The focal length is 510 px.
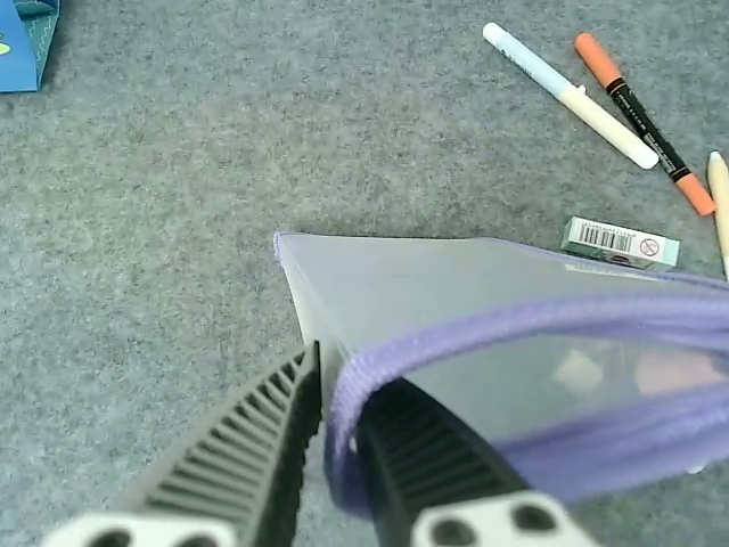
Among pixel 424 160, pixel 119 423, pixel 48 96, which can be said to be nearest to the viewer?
pixel 119 423

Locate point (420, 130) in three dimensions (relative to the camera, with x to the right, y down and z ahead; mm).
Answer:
(38, -94, 336)

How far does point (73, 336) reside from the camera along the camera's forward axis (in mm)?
309

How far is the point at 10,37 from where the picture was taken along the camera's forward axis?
336 millimetres

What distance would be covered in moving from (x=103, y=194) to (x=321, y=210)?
0.473 feet

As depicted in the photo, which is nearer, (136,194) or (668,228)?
(668,228)

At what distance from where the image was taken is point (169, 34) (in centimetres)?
37.0

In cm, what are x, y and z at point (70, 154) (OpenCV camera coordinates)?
(-19.6, -8.1, 34.7)

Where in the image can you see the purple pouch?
[478, 296]

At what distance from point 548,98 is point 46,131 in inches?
13.34

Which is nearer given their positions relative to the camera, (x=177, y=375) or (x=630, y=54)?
(x=177, y=375)

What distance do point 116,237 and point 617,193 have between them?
0.31 meters

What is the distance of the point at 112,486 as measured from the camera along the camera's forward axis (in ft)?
0.93

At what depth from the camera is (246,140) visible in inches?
13.42

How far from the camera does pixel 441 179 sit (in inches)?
12.79

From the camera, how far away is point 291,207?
12.80 inches

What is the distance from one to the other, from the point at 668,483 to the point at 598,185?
171 mm

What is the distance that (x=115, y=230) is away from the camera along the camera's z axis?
1.076ft
